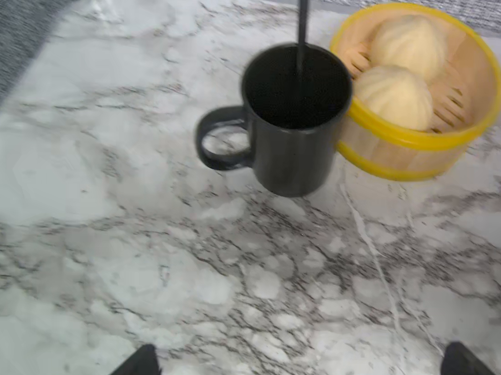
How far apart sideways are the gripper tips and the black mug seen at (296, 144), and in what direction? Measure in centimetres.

Right: 0.2 centimetres.

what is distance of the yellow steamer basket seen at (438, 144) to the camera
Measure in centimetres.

24.8 centimetres.

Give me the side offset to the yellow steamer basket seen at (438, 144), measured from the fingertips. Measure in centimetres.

Right: 11.7 centimetres.

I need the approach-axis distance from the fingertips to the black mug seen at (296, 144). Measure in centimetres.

13.6 centimetres.

